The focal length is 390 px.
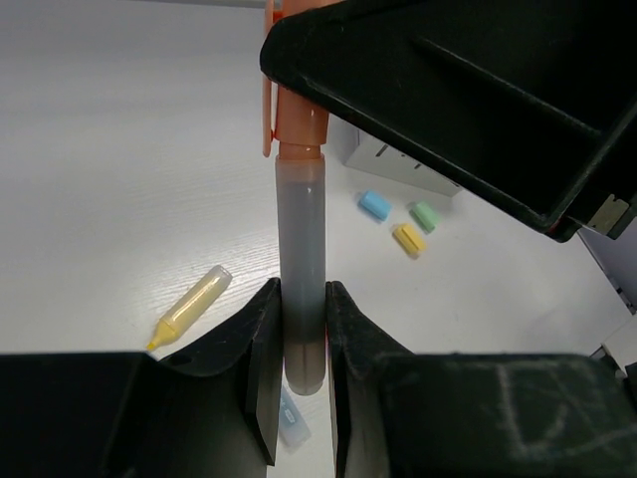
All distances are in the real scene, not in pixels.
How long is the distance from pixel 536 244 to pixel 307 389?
69.6cm

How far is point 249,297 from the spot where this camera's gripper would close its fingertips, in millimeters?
265

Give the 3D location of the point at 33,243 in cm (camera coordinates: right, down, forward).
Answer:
(-25.6, -0.1, 34.3)

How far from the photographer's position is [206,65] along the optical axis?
51.7 centimetres

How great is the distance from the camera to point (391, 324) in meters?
0.46

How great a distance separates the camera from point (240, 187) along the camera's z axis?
0.46 metres

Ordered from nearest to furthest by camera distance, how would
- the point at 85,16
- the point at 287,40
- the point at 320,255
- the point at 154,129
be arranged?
the point at 287,40
the point at 320,255
the point at 154,129
the point at 85,16

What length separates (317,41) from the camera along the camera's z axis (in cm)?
9.0

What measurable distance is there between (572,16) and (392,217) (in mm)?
448

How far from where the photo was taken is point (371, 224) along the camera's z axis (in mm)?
513

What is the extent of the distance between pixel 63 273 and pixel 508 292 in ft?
1.80

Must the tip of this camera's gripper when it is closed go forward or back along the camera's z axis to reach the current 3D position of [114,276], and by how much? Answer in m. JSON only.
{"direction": "forward", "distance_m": 0.209}

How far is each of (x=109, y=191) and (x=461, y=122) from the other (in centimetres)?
38.9

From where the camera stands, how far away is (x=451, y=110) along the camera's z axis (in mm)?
92

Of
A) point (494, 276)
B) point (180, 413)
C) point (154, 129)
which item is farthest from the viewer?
point (494, 276)

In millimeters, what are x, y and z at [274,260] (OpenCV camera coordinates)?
(-52, 17, 434)

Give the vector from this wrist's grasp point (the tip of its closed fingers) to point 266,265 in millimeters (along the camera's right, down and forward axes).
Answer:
(-54, 6, 277)

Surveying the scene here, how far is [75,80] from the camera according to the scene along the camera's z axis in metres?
0.43

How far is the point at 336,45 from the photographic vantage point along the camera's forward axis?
0.09 metres

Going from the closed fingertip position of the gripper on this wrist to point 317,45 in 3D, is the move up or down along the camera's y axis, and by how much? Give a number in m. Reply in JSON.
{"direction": "up", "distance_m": 0.063}

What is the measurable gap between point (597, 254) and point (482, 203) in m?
0.29

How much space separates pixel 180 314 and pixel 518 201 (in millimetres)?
327

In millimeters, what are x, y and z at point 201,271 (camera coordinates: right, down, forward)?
(-122, 27, 395)

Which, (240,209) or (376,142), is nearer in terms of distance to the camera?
(240,209)

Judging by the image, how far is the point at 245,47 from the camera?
56.3 cm

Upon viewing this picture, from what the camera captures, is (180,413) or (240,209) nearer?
(180,413)

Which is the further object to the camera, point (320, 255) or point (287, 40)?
point (320, 255)
